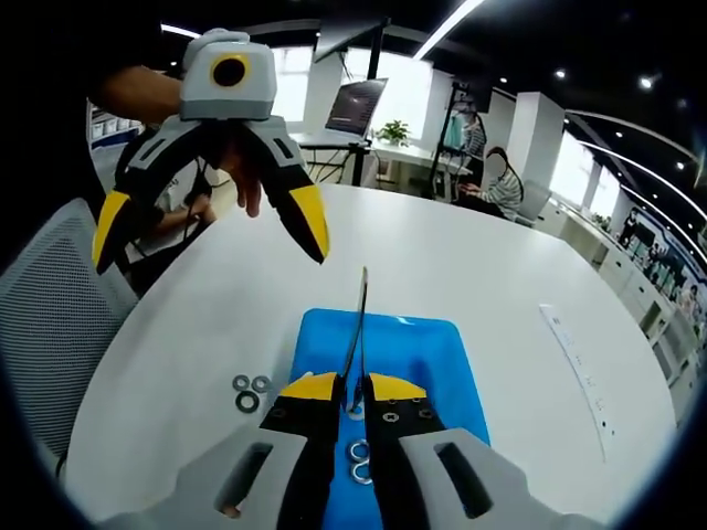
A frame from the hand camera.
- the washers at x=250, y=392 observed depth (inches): 6.0
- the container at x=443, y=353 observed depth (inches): 6.9
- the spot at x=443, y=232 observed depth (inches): 18.3
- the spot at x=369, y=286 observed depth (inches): 11.3
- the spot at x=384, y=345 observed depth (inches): 7.4
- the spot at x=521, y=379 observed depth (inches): 7.4
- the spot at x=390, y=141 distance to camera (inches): 105.1
